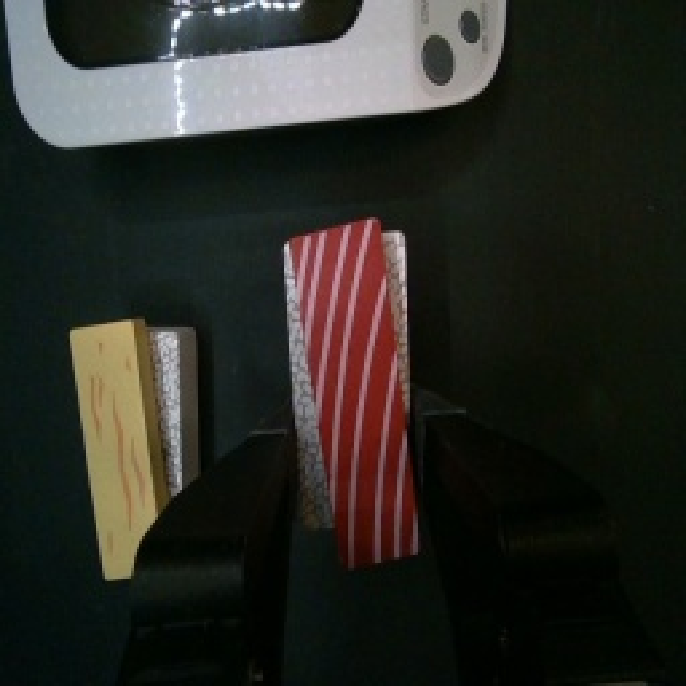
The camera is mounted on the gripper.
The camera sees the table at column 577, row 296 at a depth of 162 millimetres.
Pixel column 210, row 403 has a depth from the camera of 170 millimetres.
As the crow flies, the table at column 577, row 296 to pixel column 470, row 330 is 43 millimetres.
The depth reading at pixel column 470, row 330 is 165 millimetres.
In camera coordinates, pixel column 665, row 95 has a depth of 156 millimetres.
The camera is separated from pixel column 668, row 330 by 161 millimetres.
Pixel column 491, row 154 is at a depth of 160 millimetres.
